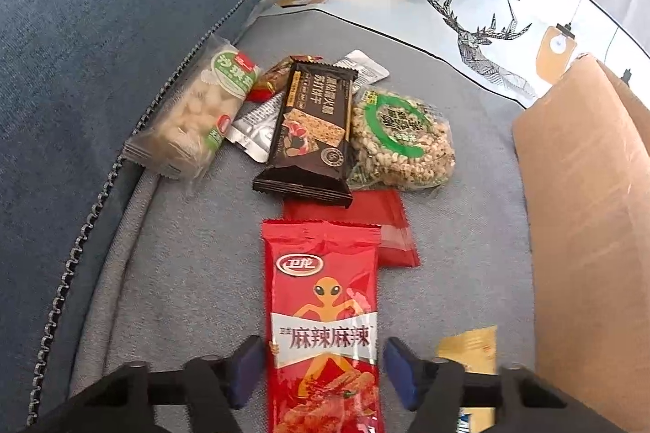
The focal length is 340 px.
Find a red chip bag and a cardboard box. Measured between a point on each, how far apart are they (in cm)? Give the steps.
Red chip bag: pixel (319, 266), depth ≈ 15.2 cm
Cardboard box: pixel (614, 196), depth ≈ 16.2 cm
Difference in the image plane ≈ 20.0 cm
Depth difference = 16.2 − 15.2 = 1.0 cm
Distance = √(difference in the image plane² + depth difference²) = √(20.0² + 1.0²) = 20.0 cm
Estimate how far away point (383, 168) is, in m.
0.205
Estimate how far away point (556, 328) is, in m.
0.196
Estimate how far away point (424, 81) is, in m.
0.283
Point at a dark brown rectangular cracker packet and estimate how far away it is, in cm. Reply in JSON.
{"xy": [309, 159], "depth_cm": 18.5}
